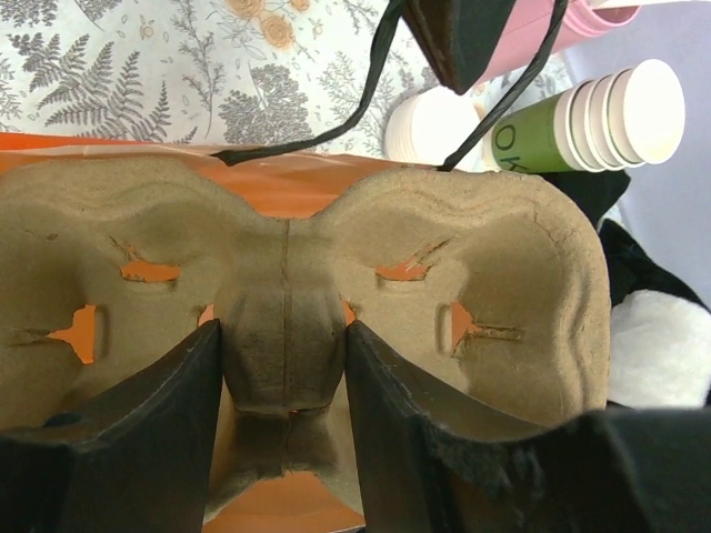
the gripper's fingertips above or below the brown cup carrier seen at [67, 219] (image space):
below
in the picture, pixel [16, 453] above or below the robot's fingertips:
below
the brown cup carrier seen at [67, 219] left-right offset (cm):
6.3 to the left
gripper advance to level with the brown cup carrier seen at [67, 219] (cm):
2.0
